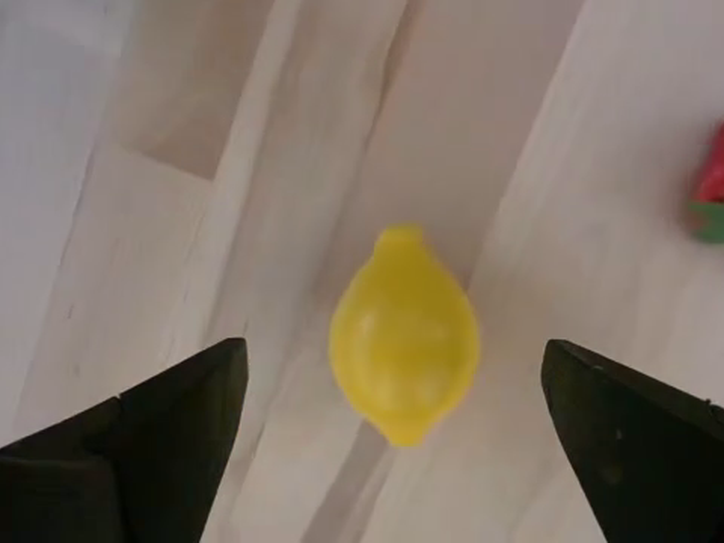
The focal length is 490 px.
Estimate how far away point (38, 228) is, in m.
0.177
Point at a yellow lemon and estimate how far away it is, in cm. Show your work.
Position in the image: (404, 344)
Opposite edges: (351, 284), (462, 395)
Span in pixels = √((462 - 351)² + (395 - 284)²) = 157 px
Real span ≈ 4.2 cm
Distance from the camera = focal length · real span / span in pixels = 490 · 4.2 / 157 = 13.1 cm
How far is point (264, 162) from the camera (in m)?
0.163
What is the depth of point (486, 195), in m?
0.155
